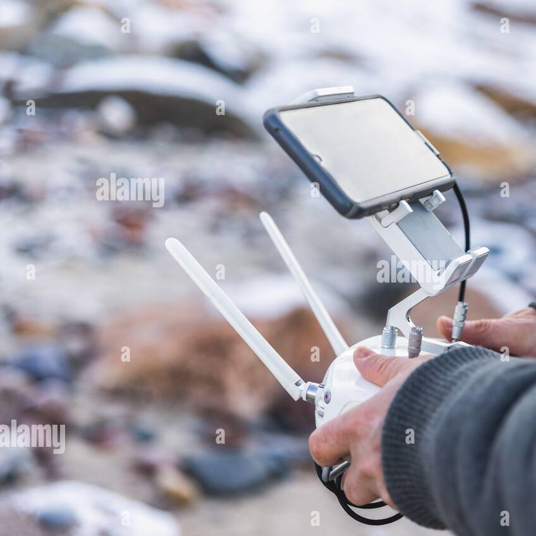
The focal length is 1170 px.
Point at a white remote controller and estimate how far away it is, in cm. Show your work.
Location: (337, 372)
Opposite edges: (167, 241), (377, 389)
Apparent size = sqrt((377 - 167)^2 + (389 - 241)^2) = 257 px
Actual size: about 21.7 cm
Distance = focal length * actual size / apparent size = 1170 * 21.7 / 257 = 98.8 cm
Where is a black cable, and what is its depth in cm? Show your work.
Location: (467, 232)
Opposite edges: (454, 181), (464, 301)
Apparent size = sqrt((464 - 454)^2 + (301 - 181)^2) = 120 px
Actual size: about 11.1 cm
Distance = focal length * actual size / apparent size = 1170 * 11.1 / 120 = 108.2 cm
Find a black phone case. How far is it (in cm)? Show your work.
Location: (327, 178)
Opposite edges: (263, 122), (445, 190)
Apparent size = sqrt((445 - 263)^2 + (190 - 122)^2) = 194 px
Actual size: about 15.2 cm
Distance = focal length * actual size / apparent size = 1170 * 15.2 / 194 = 91.7 cm
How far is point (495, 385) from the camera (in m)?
0.807
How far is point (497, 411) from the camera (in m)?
0.797
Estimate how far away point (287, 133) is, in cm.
91.2
